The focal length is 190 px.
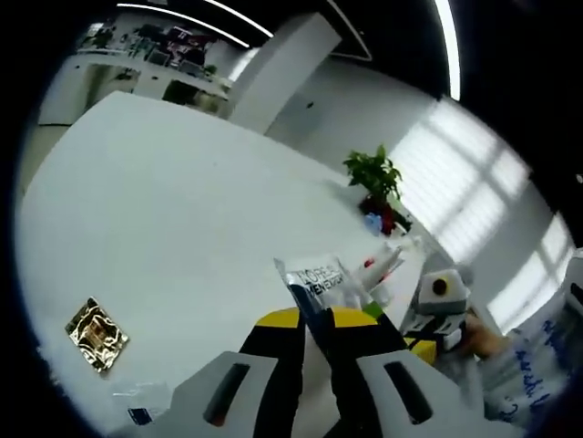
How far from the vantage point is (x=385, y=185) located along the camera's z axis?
103.5 cm

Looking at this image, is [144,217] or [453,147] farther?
[453,147]

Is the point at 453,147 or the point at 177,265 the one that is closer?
the point at 177,265

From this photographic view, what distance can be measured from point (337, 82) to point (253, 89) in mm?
1479

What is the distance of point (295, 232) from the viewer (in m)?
0.460

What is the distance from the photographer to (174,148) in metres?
0.375

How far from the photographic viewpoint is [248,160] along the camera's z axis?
618 mm

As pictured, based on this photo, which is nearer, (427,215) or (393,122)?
(427,215)

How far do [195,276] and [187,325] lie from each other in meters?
0.069

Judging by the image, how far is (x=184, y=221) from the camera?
0.260m

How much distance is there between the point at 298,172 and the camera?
2.894ft

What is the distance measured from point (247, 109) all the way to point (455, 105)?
2.971 metres

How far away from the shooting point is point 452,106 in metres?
1.789

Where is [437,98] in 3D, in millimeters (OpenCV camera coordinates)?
(1854, -1843, 1887)

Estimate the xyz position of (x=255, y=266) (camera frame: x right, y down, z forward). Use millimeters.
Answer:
(-87, 67, 295)

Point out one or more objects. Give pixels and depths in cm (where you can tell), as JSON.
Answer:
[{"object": "white table", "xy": [183, 210], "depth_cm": 27.4}, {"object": "potted plant", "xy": [375, 178], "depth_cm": 95.8}, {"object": "flat silvery sachet", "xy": [317, 281]}, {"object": "gold square sachet", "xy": [96, 336]}]

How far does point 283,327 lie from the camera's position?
8.3cm

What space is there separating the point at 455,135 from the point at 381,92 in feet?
4.180
